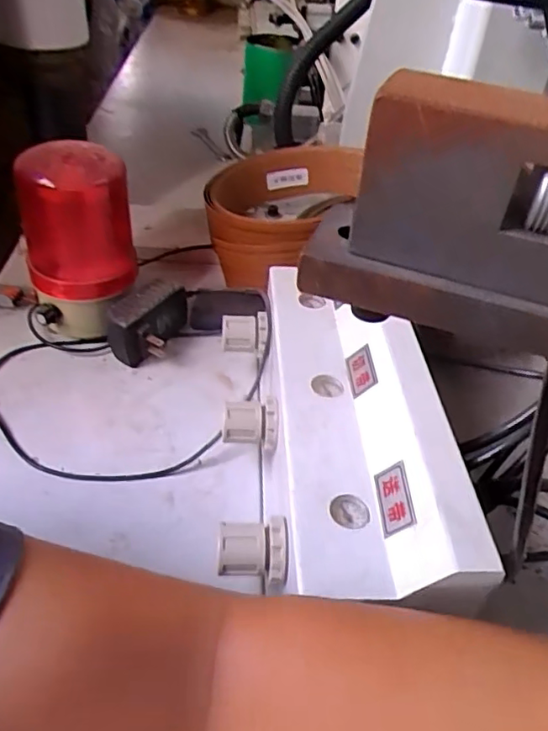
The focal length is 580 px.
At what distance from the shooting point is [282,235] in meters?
0.545

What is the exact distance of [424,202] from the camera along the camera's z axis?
13.8 centimetres

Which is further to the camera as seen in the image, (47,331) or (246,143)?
(246,143)

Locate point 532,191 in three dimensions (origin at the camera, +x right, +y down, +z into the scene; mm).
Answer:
(56, -38, 129)

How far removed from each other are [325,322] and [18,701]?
0.312m

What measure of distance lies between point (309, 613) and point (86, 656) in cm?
9.4

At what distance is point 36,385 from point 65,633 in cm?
29.7

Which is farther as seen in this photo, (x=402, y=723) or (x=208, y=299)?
(x=208, y=299)

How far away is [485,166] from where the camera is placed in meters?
0.127

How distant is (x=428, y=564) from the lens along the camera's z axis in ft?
0.908

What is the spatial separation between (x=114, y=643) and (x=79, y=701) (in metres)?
0.023

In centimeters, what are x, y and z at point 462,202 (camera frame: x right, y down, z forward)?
(4.3, -3.7, 13.4)

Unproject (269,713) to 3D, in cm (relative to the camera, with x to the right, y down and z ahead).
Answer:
(-0.2, 13.7, 22.8)

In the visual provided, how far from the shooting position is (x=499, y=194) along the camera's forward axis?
0.130 m

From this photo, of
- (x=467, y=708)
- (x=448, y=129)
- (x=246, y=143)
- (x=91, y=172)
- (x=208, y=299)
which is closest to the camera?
(x=448, y=129)

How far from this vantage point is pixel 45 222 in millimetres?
494

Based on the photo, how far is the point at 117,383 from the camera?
49.3 centimetres

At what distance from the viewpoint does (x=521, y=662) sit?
0.217 m

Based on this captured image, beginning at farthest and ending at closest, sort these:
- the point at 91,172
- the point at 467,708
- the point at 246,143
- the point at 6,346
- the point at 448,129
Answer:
the point at 246,143 → the point at 6,346 → the point at 91,172 → the point at 467,708 → the point at 448,129

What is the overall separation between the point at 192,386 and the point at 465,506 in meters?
0.265

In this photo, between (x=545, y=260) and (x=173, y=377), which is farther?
(x=173, y=377)

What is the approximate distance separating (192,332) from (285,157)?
26.1 centimetres

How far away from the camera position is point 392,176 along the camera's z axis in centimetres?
13.7
